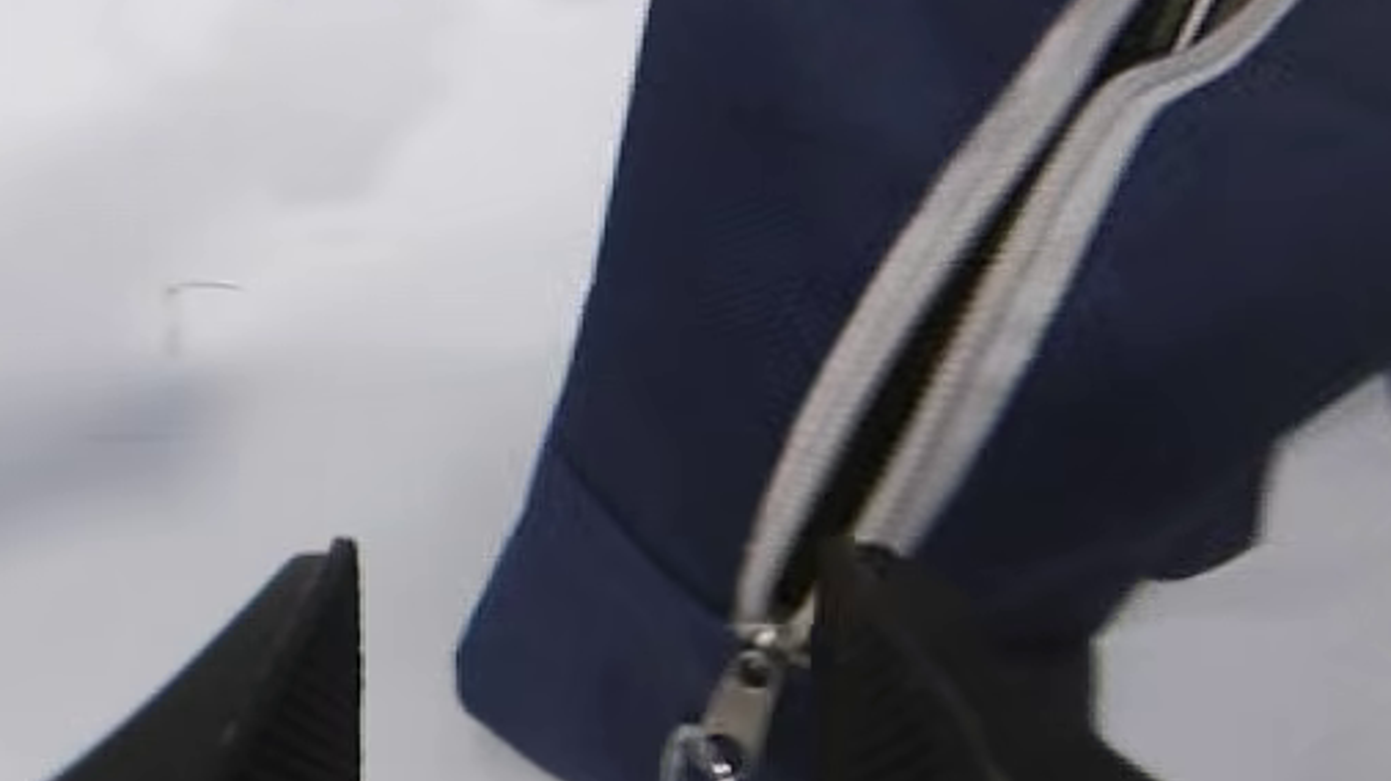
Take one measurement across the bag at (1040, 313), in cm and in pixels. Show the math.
Actual size ≈ 9.4 cm
Opposite edges: (616, 188), (1331, 399)
Apparent size = sqrt((1331 - 616)^2 + (399 - 188)^2) = 745 px
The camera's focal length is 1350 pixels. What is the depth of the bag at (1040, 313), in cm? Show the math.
Depth = focal length * actual size / apparent size = 1350 * 9.4 / 745 = 17.0 cm
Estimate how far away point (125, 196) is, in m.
0.417
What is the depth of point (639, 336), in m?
0.194
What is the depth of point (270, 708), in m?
0.090
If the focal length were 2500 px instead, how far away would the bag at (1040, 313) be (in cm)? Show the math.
Depth = focal length * actual size / apparent size = 2500 * 9.4 / 745 = 31.5 cm
